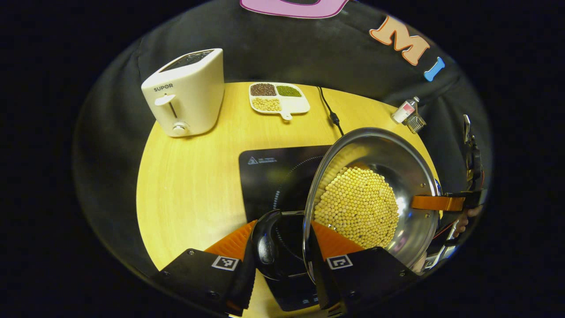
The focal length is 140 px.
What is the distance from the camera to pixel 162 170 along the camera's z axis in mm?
192

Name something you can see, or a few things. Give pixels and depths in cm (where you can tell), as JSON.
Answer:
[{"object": "toaster", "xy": [184, 92], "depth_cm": 14.6}, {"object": "pot", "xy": [375, 194], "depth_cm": 18.9}, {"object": "induction cooktop", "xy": [269, 176]}, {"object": "cord", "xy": [335, 120]}, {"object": "table", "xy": [190, 185], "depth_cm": 19.6}]

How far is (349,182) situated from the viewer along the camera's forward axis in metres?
0.19

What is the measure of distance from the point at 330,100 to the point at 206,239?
52.8cm

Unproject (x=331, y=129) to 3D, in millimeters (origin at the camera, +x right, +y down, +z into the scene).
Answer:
(125, -98, 341)

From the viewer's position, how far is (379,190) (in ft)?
0.63

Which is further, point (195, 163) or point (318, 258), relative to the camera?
point (195, 163)

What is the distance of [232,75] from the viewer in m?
0.34

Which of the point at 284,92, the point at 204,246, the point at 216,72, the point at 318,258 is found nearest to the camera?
the point at 318,258

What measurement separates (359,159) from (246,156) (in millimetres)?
172

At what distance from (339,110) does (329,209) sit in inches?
14.30

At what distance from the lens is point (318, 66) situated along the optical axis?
0.35 metres

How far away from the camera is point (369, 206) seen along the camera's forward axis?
0.581ft

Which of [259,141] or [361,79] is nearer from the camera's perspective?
[259,141]

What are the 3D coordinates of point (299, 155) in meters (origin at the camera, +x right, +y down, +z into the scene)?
(0.024, -0.012, 0.214)

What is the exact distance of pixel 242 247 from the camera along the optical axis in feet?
0.28

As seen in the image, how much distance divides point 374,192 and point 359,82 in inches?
19.35

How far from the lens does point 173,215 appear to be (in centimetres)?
16.1
